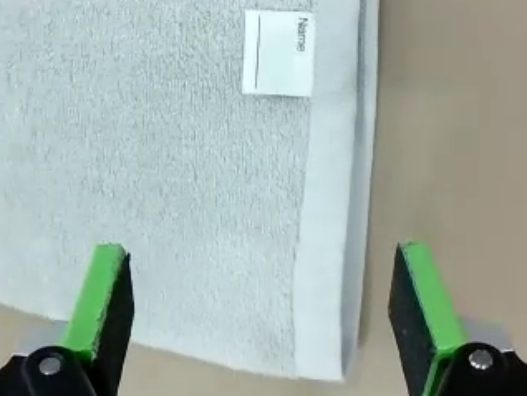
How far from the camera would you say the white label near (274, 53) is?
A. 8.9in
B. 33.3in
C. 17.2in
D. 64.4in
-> A. 8.9in
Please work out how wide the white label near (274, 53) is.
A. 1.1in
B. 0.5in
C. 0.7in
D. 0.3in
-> A. 1.1in
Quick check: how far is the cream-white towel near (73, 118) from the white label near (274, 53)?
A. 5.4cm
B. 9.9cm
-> B. 9.9cm
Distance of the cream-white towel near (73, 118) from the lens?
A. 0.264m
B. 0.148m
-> A. 0.264m
